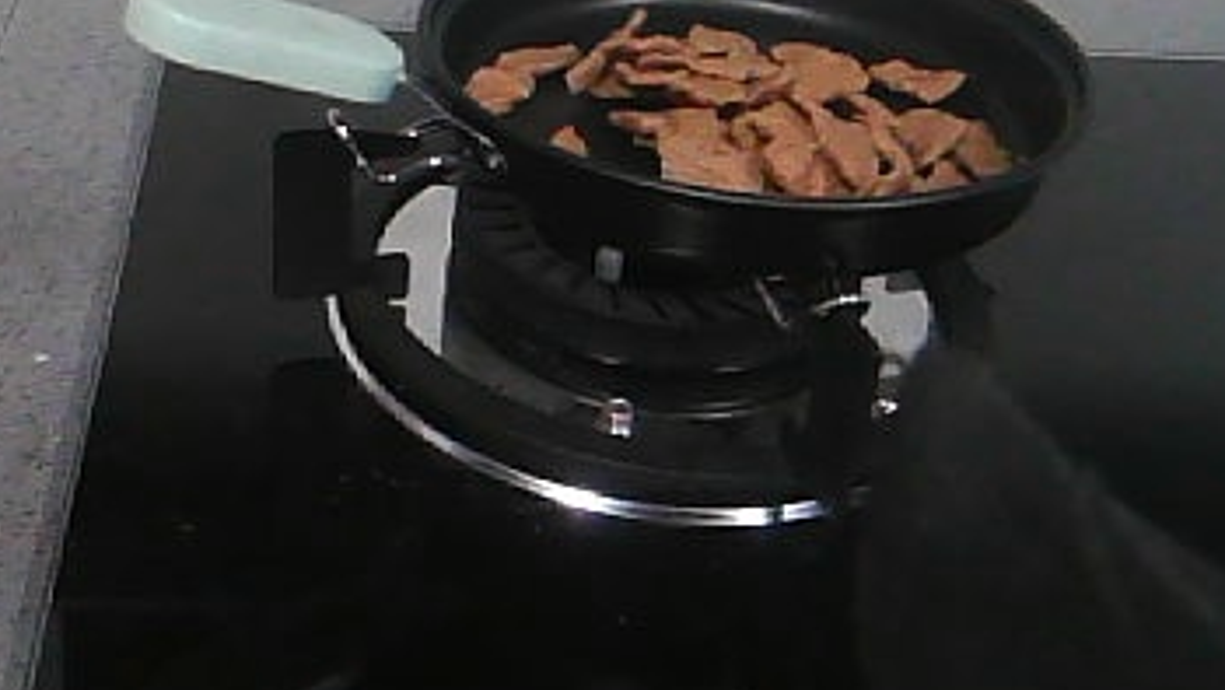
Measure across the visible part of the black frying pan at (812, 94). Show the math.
Physical size ≈ 16.1 cm
Edges: (425, 94), (1086, 94)
Size in the image = 1086 - 425 = 661 px
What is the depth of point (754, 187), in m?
0.399
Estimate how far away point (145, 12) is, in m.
0.363
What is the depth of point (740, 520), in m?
0.398
